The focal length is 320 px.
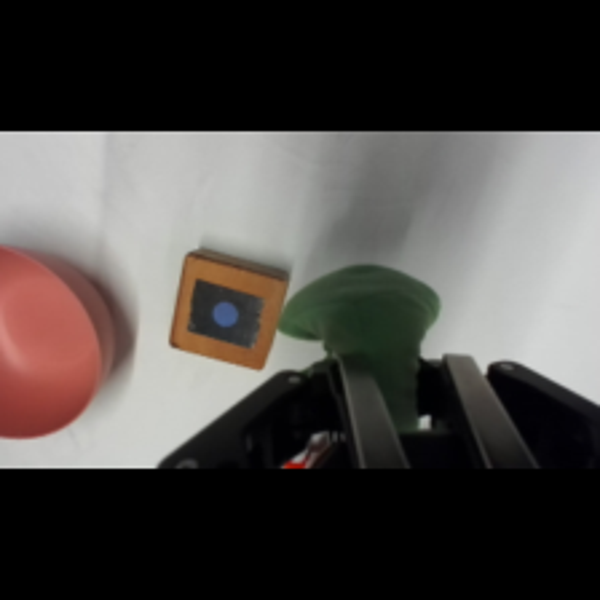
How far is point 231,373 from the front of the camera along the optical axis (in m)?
0.333

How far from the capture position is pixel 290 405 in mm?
104

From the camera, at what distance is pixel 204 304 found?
27.7cm

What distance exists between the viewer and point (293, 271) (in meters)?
0.305

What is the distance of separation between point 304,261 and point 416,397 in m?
0.199

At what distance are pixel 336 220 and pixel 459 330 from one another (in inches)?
6.32

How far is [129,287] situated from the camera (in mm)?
314

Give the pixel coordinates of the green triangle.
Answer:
(360,314)

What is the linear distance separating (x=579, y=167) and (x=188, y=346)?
1.223 ft

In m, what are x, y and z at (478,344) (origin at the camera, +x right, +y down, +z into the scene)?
(0.174, 0.039, 0.318)

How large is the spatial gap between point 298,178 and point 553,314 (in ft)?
0.894

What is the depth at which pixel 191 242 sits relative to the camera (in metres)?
0.301

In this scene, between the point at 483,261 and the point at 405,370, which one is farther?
the point at 483,261

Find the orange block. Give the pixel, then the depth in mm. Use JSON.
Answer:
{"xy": [229, 312], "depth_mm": 278}

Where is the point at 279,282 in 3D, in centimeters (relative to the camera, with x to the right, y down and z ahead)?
(-1.8, -1.8, 27.1)

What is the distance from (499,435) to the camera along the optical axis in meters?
0.077

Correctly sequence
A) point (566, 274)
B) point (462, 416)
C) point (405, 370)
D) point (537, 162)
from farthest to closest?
point (566, 274)
point (537, 162)
point (405, 370)
point (462, 416)

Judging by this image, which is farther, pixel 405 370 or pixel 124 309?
pixel 124 309

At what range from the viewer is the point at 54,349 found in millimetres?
329
